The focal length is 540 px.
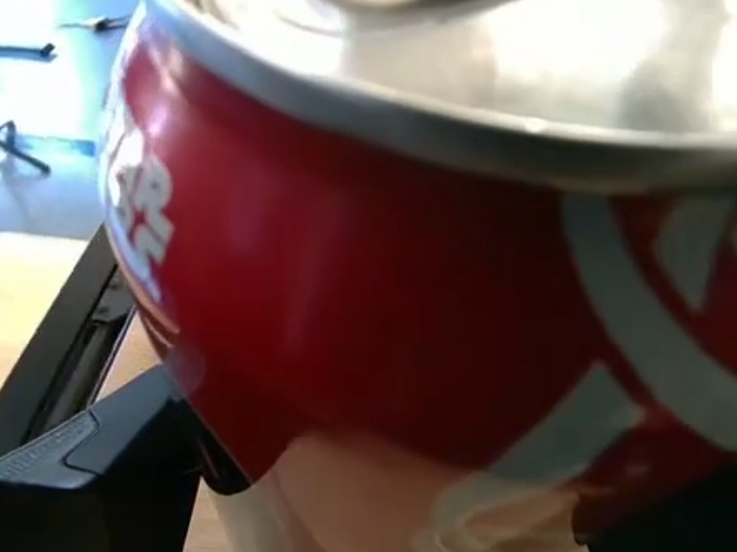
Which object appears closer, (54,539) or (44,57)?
(54,539)

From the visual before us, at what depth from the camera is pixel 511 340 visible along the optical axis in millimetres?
63

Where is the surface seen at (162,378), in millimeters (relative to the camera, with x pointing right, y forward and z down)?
(-33, 83, 16)

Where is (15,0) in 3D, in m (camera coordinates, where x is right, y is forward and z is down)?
(-2.050, 2.919, -1.605)

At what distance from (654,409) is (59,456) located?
6.9 cm

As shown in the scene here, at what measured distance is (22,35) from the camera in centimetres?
265.2

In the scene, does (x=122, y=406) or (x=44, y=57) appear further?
(x=44, y=57)

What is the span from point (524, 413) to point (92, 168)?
7.352ft

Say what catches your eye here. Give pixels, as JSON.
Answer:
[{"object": "red canned beverage", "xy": [479, 288]}]

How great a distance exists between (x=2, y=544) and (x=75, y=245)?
1.298 feet

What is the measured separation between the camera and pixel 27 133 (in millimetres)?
2102

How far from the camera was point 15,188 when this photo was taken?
187.0 cm

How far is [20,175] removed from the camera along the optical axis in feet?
6.311

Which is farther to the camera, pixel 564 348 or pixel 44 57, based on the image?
pixel 44 57

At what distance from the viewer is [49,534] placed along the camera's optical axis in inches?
1.93

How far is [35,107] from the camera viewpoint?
7.357 feet

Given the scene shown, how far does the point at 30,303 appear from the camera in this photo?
1.147 ft
